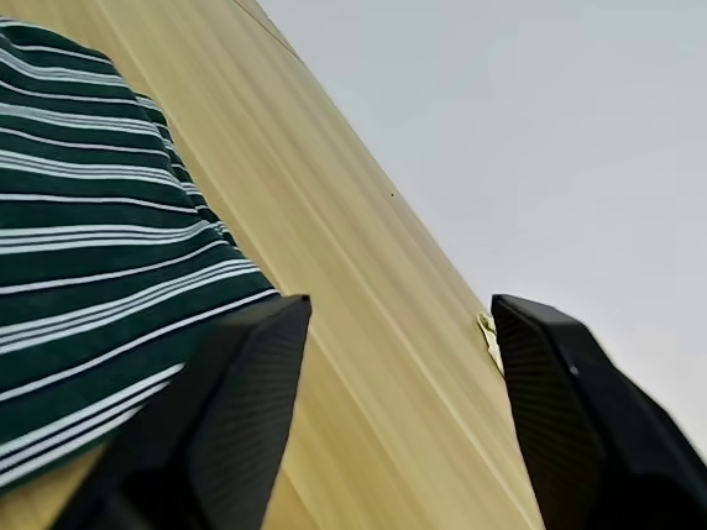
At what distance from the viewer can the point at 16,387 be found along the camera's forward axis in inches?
4.96

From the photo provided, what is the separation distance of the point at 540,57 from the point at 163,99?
51.6 centimetres

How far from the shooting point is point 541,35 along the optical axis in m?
0.546

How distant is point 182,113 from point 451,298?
1.331ft

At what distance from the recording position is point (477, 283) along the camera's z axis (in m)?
0.612

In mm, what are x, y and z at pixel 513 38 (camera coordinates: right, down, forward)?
(237, -335, 561)

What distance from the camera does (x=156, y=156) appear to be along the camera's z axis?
24.5cm

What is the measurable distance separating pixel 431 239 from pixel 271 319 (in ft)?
1.952

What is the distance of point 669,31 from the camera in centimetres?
48.8

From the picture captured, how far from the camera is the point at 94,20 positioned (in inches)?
12.37

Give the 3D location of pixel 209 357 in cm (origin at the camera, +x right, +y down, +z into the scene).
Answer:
(-2.5, 1.6, 6.5)

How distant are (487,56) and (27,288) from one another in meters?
0.632

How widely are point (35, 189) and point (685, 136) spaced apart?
67.9 cm

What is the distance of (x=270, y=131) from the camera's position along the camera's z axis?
430 millimetres

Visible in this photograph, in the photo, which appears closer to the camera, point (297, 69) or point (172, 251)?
point (172, 251)

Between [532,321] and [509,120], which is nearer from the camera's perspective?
[532,321]

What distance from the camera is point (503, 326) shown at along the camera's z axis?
8.9 centimetres

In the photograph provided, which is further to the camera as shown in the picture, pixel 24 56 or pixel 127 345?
pixel 24 56

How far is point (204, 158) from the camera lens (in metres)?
0.305

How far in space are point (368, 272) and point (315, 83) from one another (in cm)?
43.6

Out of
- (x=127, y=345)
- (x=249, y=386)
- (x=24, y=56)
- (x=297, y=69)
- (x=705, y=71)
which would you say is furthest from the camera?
(x=297, y=69)

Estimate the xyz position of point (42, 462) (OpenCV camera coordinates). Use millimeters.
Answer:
(-101, 64, 122)

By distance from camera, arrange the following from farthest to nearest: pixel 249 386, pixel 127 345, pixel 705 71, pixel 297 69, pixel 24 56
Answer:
1. pixel 297 69
2. pixel 705 71
3. pixel 24 56
4. pixel 127 345
5. pixel 249 386
